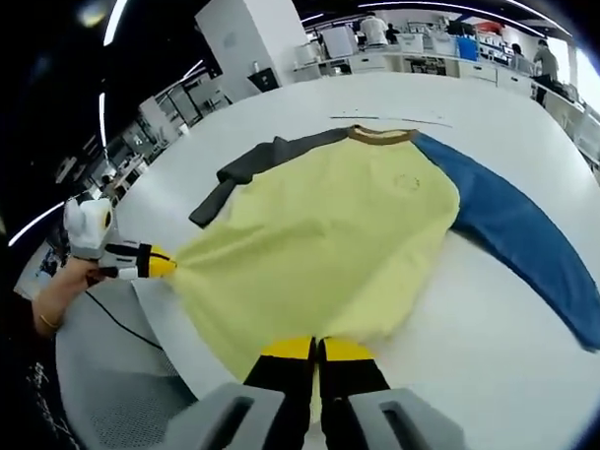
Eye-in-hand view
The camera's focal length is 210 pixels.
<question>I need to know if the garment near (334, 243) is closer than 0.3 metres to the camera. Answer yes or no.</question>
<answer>Yes</answer>
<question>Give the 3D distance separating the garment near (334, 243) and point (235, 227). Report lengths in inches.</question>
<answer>5.8 inches</answer>
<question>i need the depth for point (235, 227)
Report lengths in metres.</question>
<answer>0.288 metres</answer>
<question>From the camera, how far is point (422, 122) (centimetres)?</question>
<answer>33.0 centimetres</answer>
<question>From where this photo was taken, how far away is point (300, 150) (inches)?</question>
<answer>15.1 inches</answer>
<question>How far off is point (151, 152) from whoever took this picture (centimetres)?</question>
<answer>440.7 centimetres</answer>
